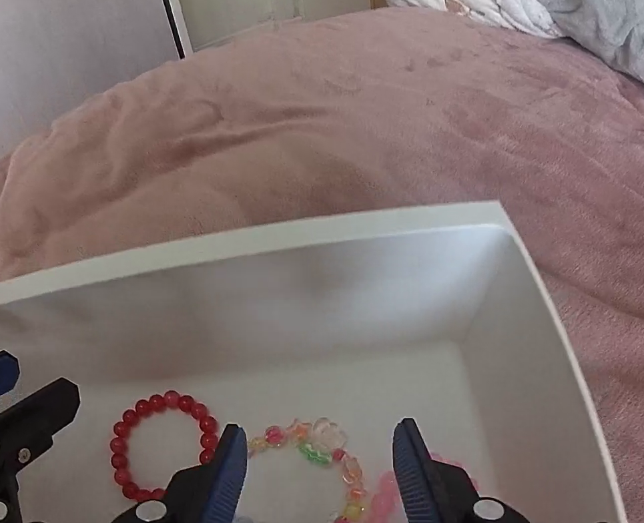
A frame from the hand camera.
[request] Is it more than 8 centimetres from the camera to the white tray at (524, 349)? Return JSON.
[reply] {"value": true}
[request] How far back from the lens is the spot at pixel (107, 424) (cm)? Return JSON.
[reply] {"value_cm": 20.7}
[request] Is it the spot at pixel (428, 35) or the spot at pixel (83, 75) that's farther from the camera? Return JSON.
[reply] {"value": "spot at pixel (83, 75)"}
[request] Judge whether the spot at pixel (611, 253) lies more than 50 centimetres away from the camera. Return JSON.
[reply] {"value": false}
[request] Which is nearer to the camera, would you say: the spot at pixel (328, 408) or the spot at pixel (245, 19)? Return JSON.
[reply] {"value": "spot at pixel (328, 408)"}
